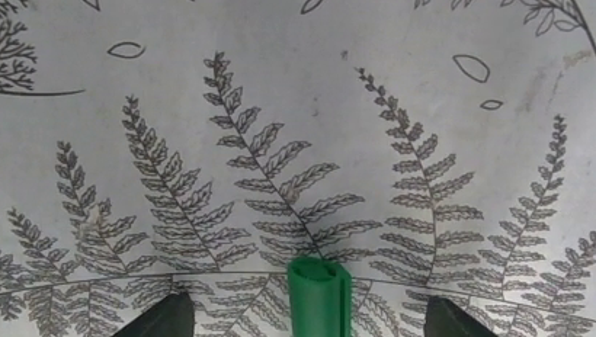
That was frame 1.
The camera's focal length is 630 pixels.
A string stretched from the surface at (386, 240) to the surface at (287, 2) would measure 0.06 m.
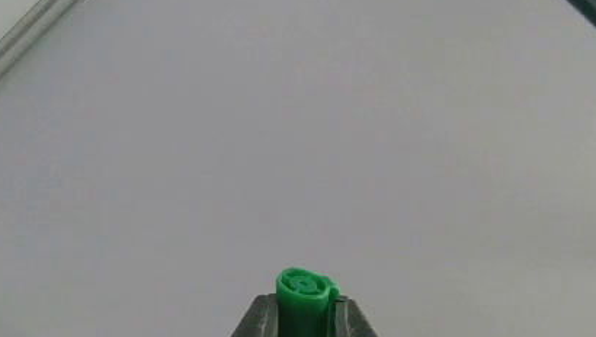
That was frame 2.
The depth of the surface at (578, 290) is 0.81 m.
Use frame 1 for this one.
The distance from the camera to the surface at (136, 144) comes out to 0.13 m.
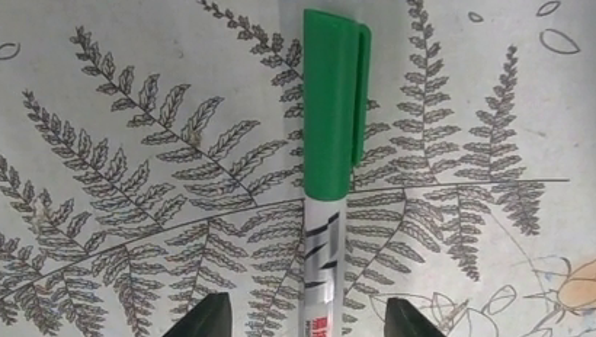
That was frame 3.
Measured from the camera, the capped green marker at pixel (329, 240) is 0.16 m away.
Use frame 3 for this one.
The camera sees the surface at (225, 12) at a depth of 0.14 m.
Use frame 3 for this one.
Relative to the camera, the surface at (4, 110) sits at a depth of 0.15 m.
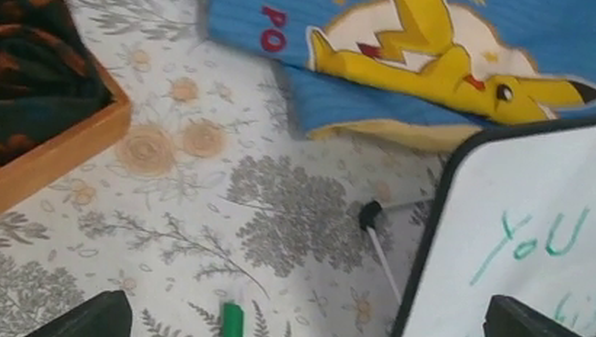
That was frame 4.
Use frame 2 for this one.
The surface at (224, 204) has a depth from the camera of 0.87 m.
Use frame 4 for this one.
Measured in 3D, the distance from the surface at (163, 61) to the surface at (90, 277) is 0.16 m.
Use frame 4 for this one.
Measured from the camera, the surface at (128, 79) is 0.45 m away.
